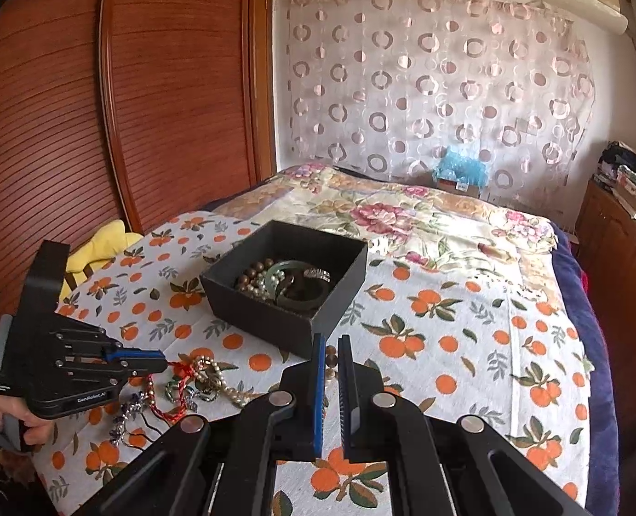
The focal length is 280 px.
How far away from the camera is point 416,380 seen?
0.728 feet

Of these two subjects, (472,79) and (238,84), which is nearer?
(238,84)

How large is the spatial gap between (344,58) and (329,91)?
29.8cm

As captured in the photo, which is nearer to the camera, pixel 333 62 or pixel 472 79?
pixel 472 79

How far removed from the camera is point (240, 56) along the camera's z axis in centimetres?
103.5

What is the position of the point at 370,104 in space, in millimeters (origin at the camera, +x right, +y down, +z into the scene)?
(363, -1117, 1806)

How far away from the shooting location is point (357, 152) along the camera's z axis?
2.065 metres

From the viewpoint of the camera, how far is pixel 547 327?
0.250 metres

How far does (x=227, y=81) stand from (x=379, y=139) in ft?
4.036

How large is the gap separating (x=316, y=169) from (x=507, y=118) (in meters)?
1.341

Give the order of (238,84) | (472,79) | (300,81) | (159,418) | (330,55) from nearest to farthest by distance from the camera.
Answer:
(159,418), (238,84), (472,79), (330,55), (300,81)

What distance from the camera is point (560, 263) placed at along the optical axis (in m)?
0.815

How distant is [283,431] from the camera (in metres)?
0.068

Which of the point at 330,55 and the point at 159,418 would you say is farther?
the point at 330,55

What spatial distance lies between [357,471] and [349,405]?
0.138 metres

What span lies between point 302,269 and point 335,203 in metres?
0.949

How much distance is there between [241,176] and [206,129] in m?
0.331

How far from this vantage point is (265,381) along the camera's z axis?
228 millimetres

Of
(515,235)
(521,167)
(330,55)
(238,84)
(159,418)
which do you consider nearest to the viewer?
(159,418)

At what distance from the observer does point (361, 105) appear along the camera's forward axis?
184.5 cm

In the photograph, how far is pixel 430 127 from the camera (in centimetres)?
171.8

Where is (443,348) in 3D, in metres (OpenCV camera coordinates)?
(0.122, 0.088, 0.247)

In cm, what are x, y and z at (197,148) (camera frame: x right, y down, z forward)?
(-50.1, -45.5, 103.5)
